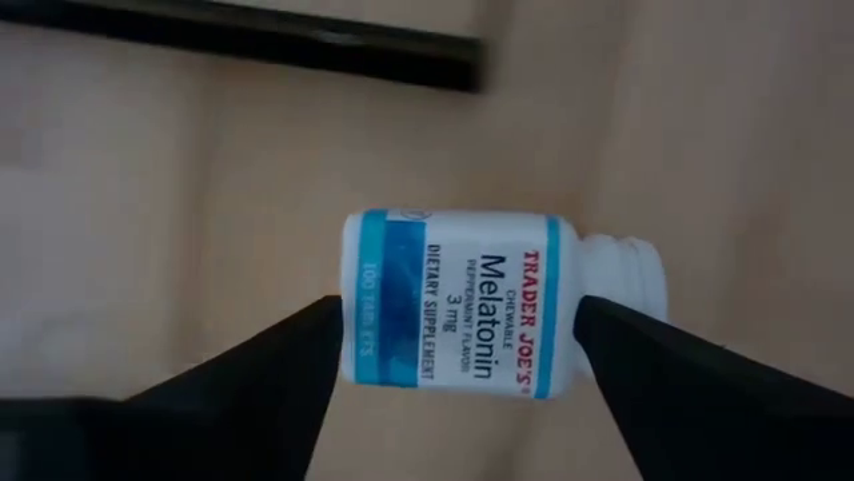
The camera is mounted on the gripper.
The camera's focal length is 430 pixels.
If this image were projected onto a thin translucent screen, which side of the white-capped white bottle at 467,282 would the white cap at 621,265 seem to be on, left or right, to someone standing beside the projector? right
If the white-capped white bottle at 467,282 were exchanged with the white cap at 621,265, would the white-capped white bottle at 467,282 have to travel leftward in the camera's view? no
